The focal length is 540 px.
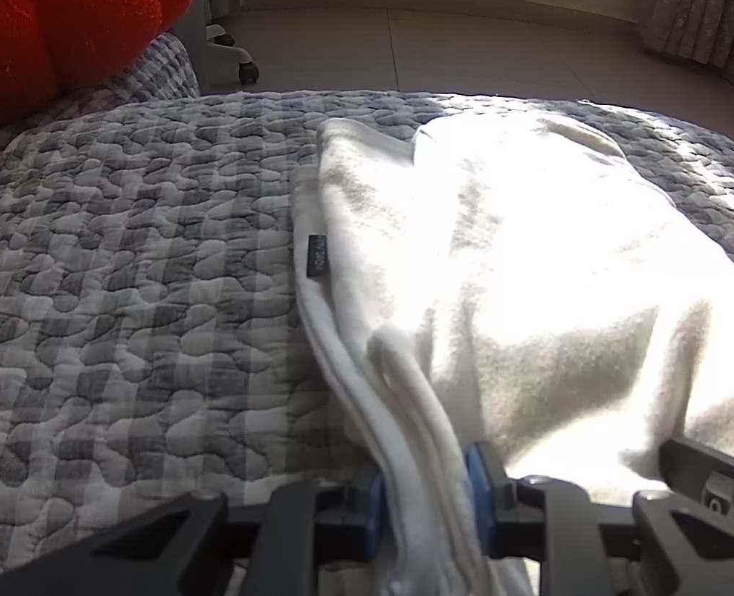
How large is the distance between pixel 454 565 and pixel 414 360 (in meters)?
0.059

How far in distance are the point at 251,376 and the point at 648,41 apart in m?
2.329

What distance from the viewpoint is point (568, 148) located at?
0.852 ft

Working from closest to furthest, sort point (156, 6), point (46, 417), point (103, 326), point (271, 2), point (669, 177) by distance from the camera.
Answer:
1. point (46, 417)
2. point (103, 326)
3. point (669, 177)
4. point (156, 6)
5. point (271, 2)

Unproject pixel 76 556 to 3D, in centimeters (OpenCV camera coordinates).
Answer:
(-4.6, 3.8, 6.8)

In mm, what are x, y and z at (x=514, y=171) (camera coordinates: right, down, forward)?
(67, -58, 237)

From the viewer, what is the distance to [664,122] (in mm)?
406

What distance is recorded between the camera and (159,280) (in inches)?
9.92

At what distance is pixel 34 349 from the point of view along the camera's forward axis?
0.723 feet

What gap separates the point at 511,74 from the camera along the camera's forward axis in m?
1.561

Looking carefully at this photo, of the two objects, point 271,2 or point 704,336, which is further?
point 271,2

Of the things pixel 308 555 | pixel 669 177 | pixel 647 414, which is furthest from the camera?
pixel 669 177

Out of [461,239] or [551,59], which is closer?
[461,239]

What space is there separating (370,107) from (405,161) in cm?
15.7

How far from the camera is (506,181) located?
23.0cm

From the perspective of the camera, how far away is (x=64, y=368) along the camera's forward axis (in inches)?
8.40

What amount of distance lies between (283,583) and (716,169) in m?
0.432

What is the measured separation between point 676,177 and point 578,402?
0.870ft

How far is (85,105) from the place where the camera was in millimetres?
446

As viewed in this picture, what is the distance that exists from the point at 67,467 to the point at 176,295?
9.6 cm

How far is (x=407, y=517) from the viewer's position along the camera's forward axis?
0.120m

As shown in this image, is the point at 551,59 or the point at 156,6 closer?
the point at 156,6

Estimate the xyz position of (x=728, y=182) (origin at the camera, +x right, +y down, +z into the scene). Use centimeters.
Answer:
(27.5, -9.4, 34.3)
